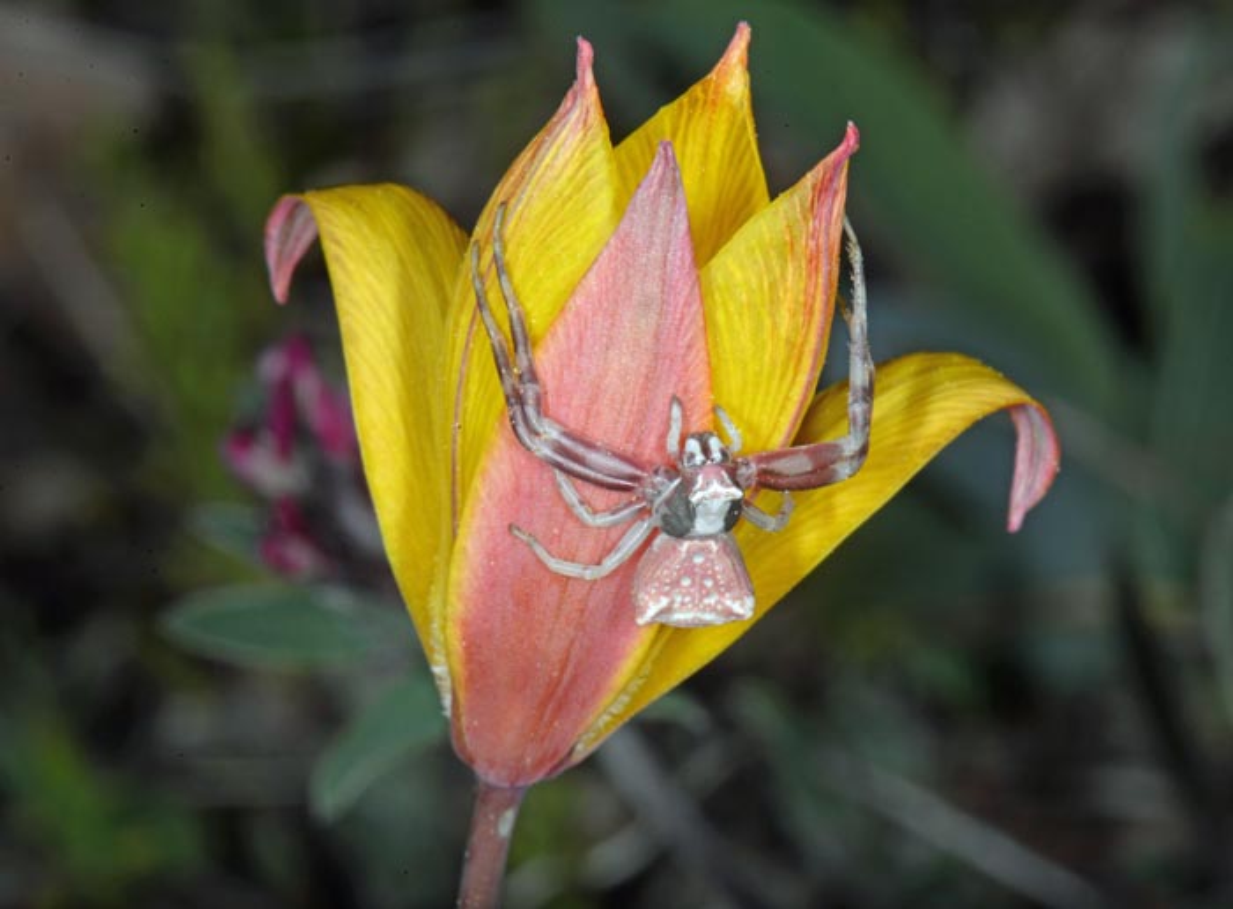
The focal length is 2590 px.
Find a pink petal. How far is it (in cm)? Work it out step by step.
Location: (617, 404)
Edges: (490, 779), (670, 150)
Size in the image = sqrt((670 - 490)**2 + (779 - 150)**2) = 654 px
Actual size ~ 2.7 cm
Depth = focal length * actual size / size in the image = 2590 * 2.7 / 654 = 10.7 cm
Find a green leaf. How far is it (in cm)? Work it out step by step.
Location: (277, 626)
Edges: (164, 620), (409, 633)
Size in the image = sqrt((409 - 164)**2 + (633 - 620)**2) = 245 px
Actual size ~ 1.4 cm
Depth = focal length * actual size / size in the image = 2590 * 1.4 / 245 = 14.8 cm
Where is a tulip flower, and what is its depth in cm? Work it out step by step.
Location: (612, 370)
Edges: (471, 885), (745, 32)
Size in the image = sqrt((745 - 471)**2 + (885 - 32)**2) = 896 px
Actual size ~ 3.8 cm
Depth = focal length * actual size / size in the image = 2590 * 3.8 / 896 = 11.0 cm
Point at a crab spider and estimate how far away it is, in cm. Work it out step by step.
Location: (675, 485)
Edges: (509, 421), (791, 509)
Size in the image = sqrt((791 - 509)**2 + (509 - 421)**2) = 295 px
Actual size ~ 1.2 cm
Depth = focal length * actual size / size in the image = 2590 * 1.2 / 295 = 10.5 cm
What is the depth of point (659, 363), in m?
0.103
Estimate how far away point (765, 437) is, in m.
0.107
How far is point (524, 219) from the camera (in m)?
0.105
